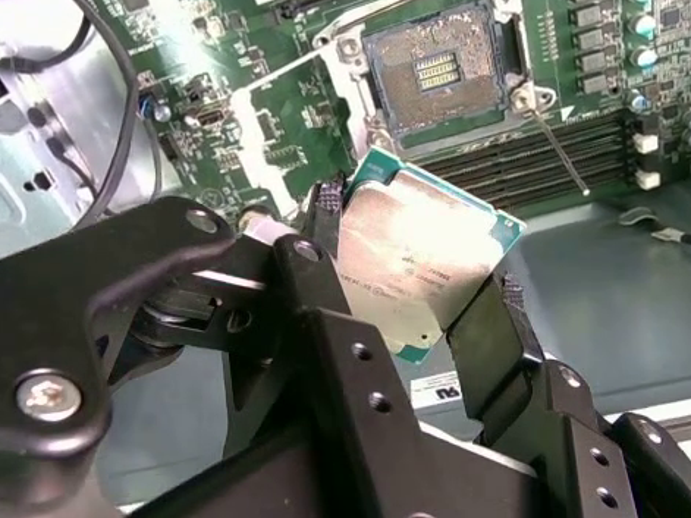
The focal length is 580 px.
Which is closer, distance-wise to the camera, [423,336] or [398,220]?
[398,220]

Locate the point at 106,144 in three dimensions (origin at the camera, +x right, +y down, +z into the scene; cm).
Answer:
(-12.9, -6.2, 31.9)

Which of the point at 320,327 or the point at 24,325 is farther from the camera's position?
the point at 320,327

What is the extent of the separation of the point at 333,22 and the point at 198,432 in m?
0.196

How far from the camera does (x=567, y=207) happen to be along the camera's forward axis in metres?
0.310

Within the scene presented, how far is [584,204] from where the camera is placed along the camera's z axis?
0.309 m

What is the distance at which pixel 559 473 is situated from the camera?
8.9cm

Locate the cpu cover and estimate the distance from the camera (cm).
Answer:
(440,69), 27.2 cm

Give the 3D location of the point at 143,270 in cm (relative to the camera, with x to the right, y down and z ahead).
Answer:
(-3.1, 0.2, 8.9)

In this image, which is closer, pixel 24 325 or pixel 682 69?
pixel 24 325

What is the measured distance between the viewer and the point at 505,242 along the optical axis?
150 mm

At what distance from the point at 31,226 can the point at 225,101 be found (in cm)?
10.6

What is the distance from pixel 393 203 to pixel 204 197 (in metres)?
0.198

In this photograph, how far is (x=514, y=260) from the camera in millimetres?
297

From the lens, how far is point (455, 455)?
0.287 ft

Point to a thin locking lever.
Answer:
(555, 140)

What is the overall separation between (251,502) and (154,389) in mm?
259

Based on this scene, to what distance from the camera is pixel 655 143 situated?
0.270 m

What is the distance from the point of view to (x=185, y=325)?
106 mm
